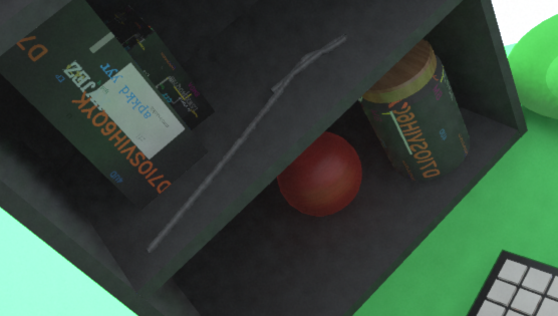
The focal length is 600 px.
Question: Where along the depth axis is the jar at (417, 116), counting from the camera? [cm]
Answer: 49.2 centimetres.

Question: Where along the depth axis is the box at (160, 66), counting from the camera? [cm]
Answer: 43.5 centimetres.

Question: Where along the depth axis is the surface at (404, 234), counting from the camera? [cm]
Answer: 52.7 centimetres.

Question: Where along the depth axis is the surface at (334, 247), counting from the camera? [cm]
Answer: 55.4 centimetres.

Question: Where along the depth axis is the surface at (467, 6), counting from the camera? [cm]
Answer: 46.8 centimetres.

